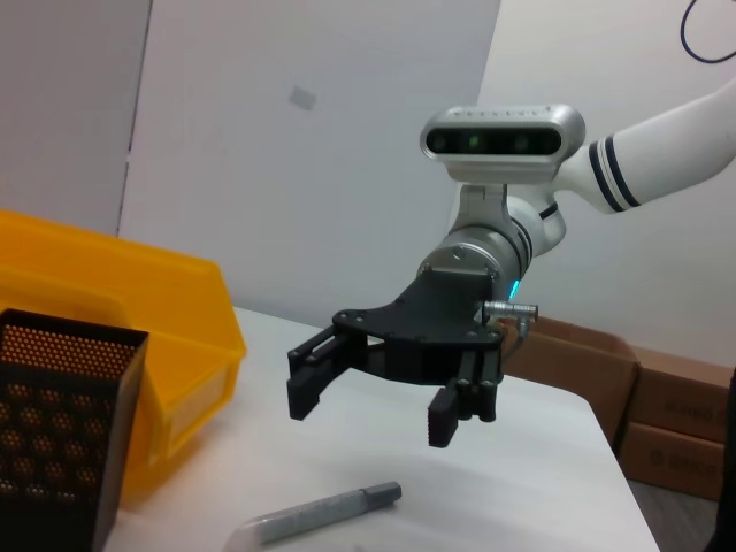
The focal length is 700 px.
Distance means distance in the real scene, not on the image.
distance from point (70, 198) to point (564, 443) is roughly 56.8 centimeters
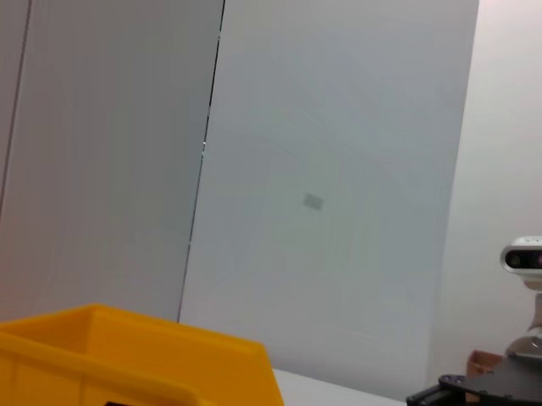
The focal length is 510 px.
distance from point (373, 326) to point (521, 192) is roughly 189.6 centimeters
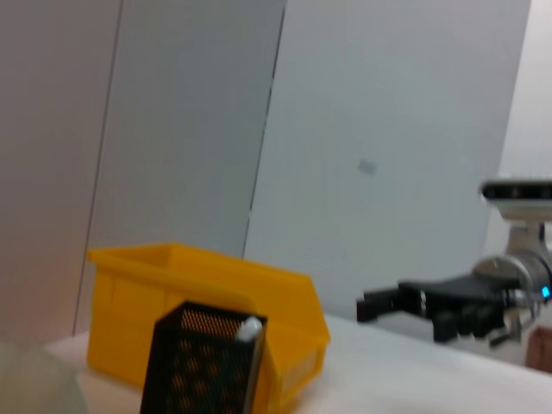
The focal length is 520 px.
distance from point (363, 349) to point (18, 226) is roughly 47.1 centimeters
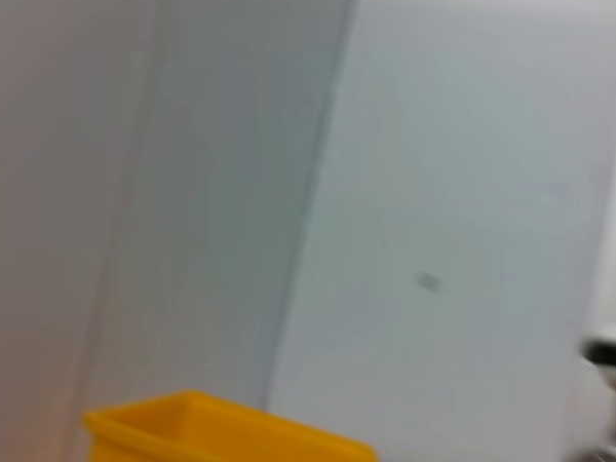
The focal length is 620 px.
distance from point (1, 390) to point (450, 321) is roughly 56.8 centimeters
